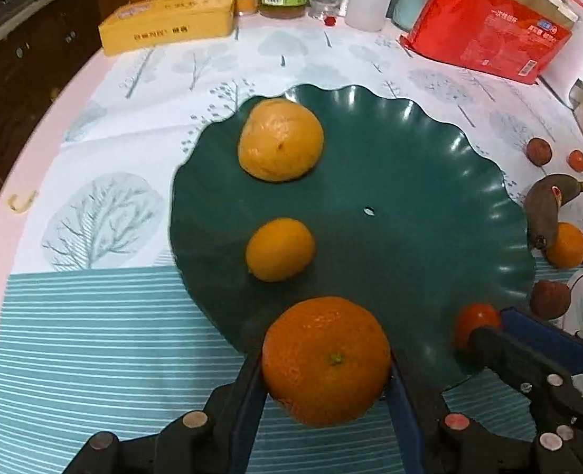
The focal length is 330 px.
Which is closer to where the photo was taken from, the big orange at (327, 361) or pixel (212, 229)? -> the big orange at (327, 361)
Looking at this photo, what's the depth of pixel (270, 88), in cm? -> 29.4cm
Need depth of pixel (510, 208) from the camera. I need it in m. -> 0.205m
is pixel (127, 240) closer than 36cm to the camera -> yes
